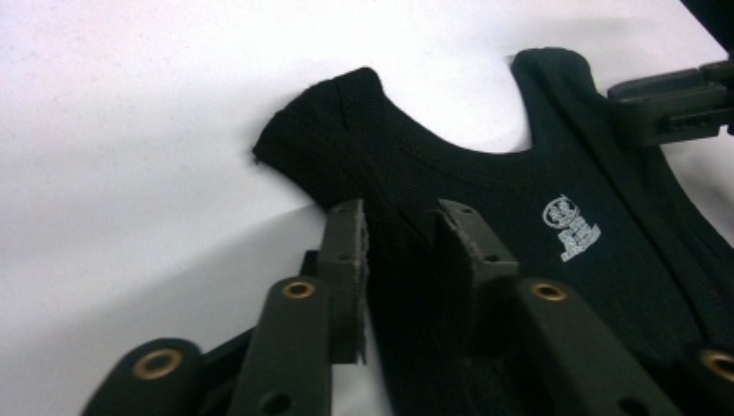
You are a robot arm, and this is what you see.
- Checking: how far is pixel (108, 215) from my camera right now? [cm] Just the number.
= 9
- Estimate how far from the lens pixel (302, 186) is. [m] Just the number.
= 0.11
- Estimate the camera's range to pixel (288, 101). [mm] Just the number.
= 131
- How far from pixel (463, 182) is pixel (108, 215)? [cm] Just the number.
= 11
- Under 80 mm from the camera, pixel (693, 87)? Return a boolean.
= False
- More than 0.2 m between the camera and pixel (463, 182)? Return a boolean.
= False
